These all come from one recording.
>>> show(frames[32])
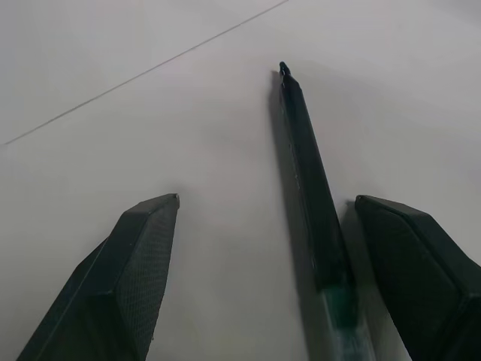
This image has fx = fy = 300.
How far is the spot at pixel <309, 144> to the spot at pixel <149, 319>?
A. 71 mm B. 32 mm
A.
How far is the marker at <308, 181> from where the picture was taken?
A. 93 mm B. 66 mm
A.
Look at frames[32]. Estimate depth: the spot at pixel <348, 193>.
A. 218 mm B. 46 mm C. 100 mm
C.
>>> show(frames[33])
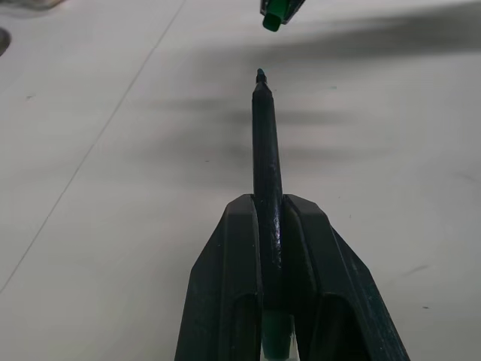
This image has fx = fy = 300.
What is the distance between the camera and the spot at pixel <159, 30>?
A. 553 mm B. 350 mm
B.
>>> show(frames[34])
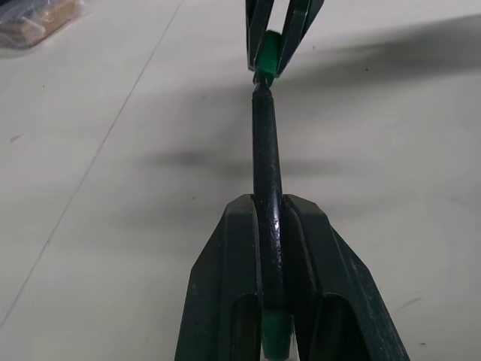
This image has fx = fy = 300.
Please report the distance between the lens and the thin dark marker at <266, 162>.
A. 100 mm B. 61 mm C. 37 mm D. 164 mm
A.
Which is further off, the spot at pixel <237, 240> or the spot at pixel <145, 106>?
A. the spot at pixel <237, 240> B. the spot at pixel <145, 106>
B.
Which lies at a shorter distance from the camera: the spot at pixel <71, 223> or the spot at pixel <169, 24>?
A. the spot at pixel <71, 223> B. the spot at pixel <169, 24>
A.
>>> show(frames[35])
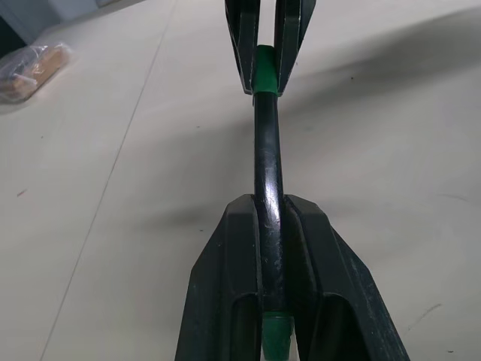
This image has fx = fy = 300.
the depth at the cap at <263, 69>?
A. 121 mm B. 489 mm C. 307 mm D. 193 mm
A.
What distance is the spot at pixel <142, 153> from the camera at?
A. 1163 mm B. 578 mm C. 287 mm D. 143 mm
C.
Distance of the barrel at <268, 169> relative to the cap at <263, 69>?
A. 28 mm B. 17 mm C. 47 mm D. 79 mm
C.
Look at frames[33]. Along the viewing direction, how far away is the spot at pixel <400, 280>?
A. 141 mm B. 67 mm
A.
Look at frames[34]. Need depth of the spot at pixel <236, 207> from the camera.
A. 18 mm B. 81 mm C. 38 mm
B.
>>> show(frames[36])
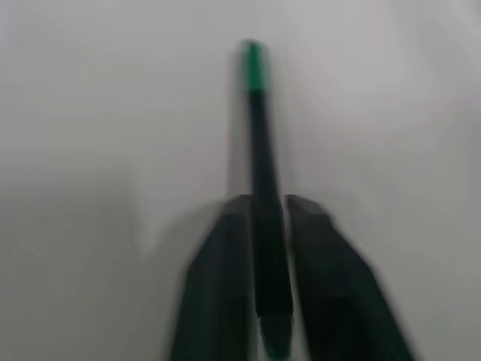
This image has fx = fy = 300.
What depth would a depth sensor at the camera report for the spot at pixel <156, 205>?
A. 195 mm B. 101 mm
B.
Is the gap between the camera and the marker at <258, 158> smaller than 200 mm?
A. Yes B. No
A.
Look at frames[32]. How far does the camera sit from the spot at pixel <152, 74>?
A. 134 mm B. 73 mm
A.
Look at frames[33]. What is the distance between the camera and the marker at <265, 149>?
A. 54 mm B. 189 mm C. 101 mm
C.
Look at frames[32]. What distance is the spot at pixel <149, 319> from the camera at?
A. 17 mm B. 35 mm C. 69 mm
C.
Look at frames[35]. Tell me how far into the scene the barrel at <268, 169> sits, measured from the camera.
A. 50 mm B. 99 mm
B.
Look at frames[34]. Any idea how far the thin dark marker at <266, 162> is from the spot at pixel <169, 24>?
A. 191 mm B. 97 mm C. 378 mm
C.
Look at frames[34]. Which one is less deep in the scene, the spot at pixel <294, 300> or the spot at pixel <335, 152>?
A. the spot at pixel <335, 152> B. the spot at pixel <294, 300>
B.
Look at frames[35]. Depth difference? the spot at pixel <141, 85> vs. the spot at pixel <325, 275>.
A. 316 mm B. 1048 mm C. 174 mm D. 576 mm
A.
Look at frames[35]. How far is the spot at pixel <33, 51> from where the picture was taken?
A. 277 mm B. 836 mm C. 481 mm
C.
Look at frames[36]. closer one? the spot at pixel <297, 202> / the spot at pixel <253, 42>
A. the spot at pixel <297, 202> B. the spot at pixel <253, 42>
A.
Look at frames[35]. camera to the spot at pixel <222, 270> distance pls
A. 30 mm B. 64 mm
B.
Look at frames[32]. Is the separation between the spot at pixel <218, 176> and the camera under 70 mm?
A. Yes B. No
B.
